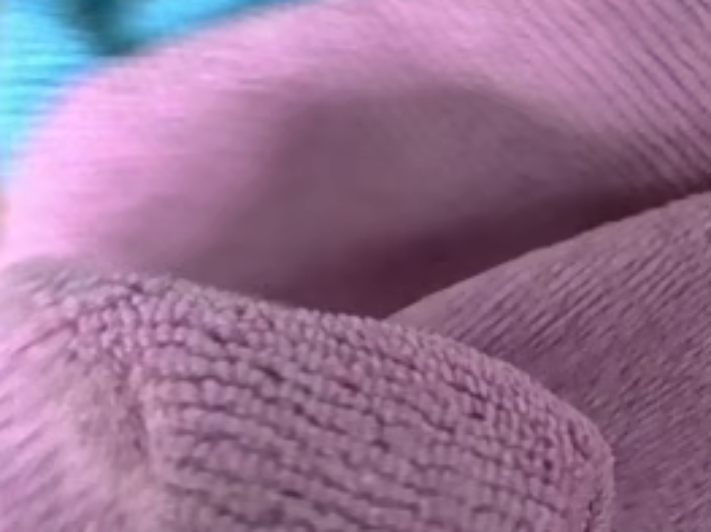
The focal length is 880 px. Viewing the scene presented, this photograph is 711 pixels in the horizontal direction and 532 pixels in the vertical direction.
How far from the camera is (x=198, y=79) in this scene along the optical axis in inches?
4.90

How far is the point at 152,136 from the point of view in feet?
0.416

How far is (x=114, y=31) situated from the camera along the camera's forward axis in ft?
0.471

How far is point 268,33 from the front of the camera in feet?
0.399

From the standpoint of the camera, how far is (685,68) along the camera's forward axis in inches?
4.36

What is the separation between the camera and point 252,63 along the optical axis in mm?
123

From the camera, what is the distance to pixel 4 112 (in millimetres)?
147

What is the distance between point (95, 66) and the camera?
13.6 centimetres

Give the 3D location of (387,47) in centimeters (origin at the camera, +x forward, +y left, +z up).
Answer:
(11.8, -0.5, 2.9)

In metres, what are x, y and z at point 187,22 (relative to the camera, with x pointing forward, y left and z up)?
(0.139, 0.024, 0.036)

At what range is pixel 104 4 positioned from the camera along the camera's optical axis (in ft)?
0.494
